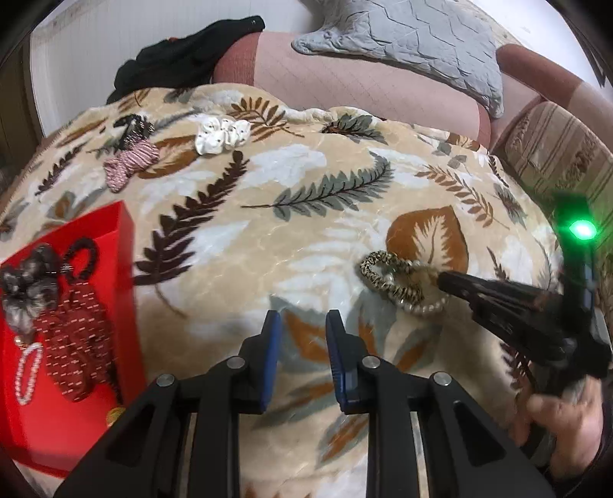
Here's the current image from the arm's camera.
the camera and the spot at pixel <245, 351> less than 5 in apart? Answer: Yes.
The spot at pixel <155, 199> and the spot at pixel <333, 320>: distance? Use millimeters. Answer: Around 239 mm, point to point.
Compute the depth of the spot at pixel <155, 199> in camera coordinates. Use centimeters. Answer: 22.6 cm or so.
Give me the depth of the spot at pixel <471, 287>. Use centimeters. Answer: Around 15.9 cm.
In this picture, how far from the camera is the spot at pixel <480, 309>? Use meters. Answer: Roughly 0.120 m from the viewpoint.
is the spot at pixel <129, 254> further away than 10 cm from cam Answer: Yes.
